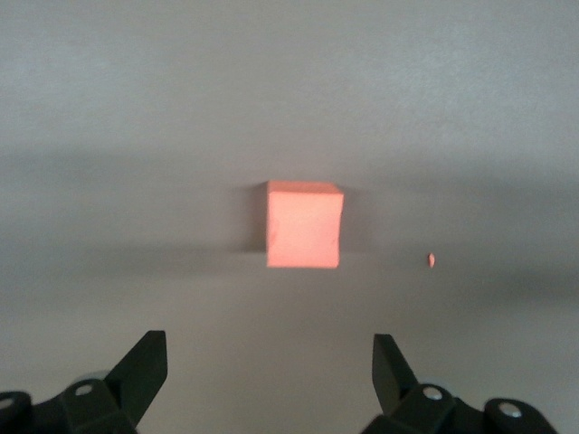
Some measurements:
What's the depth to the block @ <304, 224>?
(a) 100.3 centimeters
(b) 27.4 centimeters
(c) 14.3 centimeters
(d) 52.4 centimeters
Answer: b
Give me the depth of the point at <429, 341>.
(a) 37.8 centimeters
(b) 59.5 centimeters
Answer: a
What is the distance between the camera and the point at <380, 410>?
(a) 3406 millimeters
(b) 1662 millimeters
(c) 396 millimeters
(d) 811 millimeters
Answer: c
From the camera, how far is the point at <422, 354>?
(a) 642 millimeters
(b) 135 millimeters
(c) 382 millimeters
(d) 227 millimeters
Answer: c
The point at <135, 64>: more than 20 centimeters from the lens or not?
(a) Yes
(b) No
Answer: a
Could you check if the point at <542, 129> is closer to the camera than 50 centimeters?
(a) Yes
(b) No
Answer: a
